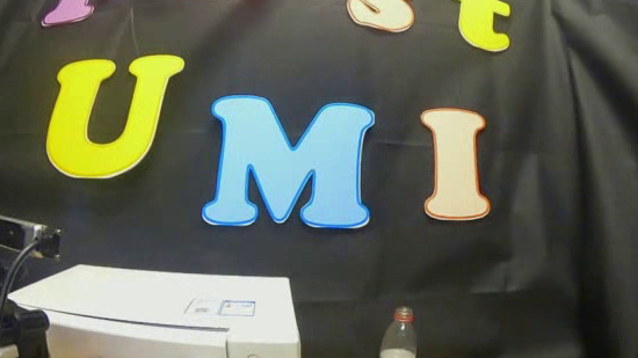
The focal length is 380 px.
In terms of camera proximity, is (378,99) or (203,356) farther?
(378,99)

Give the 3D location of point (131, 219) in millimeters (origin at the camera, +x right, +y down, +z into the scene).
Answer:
(-397, 82, 704)

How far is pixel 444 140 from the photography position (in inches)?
32.56

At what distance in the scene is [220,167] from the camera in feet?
2.453

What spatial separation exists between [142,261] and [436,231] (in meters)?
0.648

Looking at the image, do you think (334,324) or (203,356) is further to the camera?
(334,324)

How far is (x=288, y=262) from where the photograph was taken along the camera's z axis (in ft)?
2.421

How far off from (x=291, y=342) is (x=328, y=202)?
1.426 feet

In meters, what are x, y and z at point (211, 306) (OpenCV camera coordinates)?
(-0.150, 0.186, 0.455)

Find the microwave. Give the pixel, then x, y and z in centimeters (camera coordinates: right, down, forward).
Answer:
(166, 338), at (-17.7, 18.9, 34.9)

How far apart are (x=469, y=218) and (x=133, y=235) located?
74.7cm

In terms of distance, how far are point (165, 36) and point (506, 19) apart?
0.948 m

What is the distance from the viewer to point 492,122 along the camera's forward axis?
86.0 centimetres

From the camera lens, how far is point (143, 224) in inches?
27.80

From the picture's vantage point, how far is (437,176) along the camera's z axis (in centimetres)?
80.9

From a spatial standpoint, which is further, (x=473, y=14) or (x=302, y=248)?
(x=473, y=14)

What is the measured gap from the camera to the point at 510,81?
2.919ft

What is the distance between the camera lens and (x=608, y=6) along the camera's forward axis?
2.294ft
